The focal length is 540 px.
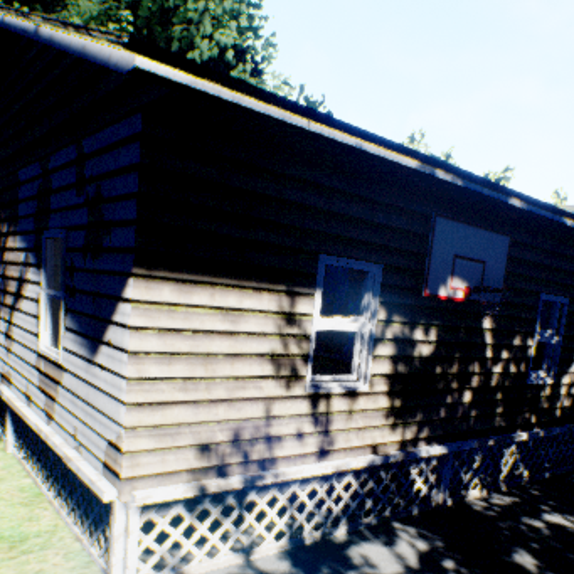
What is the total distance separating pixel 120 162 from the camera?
17.5 feet

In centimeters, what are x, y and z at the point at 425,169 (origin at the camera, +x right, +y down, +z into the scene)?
(134, -108, 533)

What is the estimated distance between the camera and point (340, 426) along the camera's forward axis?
21.4 feet

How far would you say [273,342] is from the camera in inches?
231

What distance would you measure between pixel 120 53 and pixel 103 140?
1.96 m

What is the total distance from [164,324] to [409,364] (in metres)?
3.59

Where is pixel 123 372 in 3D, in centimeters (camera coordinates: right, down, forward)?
(-149, 82, 501)

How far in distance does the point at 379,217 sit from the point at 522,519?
204 inches

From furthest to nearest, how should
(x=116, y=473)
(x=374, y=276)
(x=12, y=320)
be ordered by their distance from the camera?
(x=12, y=320) → (x=374, y=276) → (x=116, y=473)

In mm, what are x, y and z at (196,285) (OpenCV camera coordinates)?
(-855, 24, 5311)

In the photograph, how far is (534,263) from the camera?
8.93 metres

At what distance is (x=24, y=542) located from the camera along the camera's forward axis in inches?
233

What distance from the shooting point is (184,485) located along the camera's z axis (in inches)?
206

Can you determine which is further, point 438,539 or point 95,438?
point 438,539

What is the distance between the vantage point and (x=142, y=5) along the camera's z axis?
2663 cm

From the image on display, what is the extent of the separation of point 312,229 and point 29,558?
4.68 metres

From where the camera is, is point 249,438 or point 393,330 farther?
point 393,330

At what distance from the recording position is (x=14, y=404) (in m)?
8.12

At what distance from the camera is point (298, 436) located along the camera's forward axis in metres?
6.13

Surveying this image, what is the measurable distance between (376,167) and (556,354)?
20.0 ft

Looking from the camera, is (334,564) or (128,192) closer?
(128,192)

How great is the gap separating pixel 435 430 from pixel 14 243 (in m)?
7.10

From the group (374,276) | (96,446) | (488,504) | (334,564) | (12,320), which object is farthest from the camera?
(12,320)
